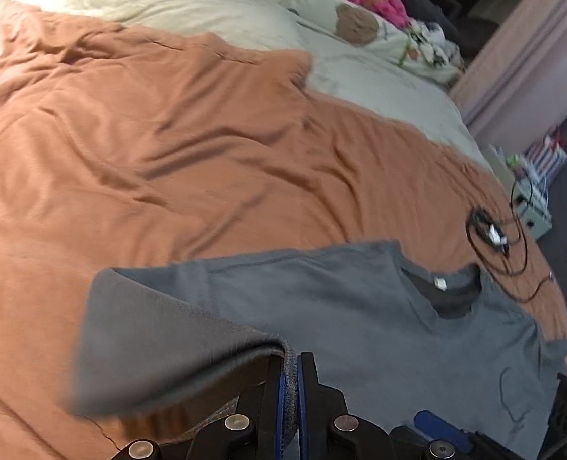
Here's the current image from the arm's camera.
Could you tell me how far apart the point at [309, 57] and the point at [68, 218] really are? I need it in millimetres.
My estimate is 439 millimetres.
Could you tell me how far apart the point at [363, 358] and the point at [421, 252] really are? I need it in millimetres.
My estimate is 186 millimetres.
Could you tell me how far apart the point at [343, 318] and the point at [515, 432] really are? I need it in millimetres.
My estimate is 323 millimetres.
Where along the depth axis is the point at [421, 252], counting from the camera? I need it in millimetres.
The camera is 381 millimetres from the point at [421, 252].
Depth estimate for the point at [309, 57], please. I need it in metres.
0.473 metres, roughly.
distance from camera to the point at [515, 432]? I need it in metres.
I'd say 0.265 metres.
